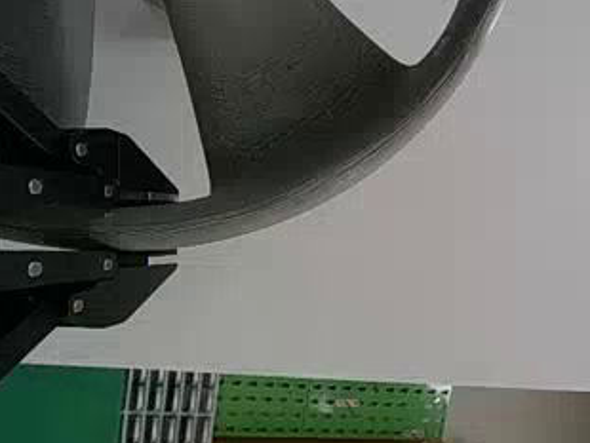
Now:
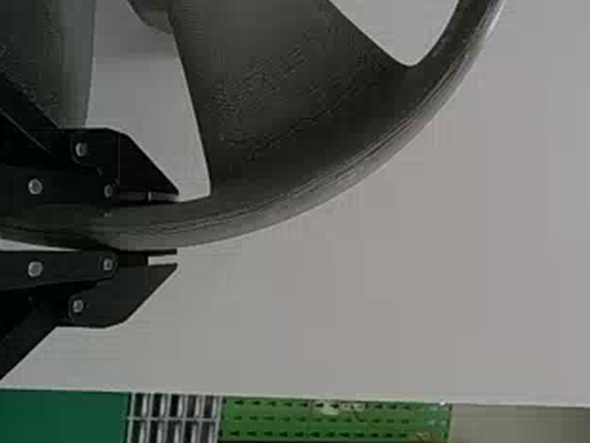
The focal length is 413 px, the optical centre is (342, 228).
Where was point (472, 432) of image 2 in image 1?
[467, 430]
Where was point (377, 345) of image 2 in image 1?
[370, 325]
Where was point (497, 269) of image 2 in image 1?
[488, 252]
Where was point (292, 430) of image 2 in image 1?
[287, 426]
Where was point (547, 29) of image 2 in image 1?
[537, 19]
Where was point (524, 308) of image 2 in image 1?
[514, 292]
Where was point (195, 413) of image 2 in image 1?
[190, 407]
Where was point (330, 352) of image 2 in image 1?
[323, 332]
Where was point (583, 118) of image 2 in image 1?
[572, 106]
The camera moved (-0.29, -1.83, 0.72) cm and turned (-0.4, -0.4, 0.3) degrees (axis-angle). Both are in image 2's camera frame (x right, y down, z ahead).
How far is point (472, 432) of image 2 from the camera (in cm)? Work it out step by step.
In image 1: (467, 430)
Lens distortion: small
With the camera's turn undone = (467, 430) rotated by (0.4, 0.4, -0.3) degrees = (471, 426)
Disparity in y = 426 - 432 = -6 px, too small to triangulate
Estimated depth ≈ 153.9 cm
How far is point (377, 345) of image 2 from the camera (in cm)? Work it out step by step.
In image 1: (370, 325)
Lens distortion: small
With the camera's turn undone = (370, 325) rotated by (0.4, 0.4, -0.3) degrees = (373, 322)
Disparity in y = 322 - 345 = -23 px
Pixels from centre = 322 - 228 = 94 px
Depth = (focal length * move down - pixels from centre * move ahead) / disparity = (413 * (-1.83) - 94 * 0.72) / (-23) = (-755.79 - 67.68) / (-23) = -823.47 / (-23) = 35.8 cm
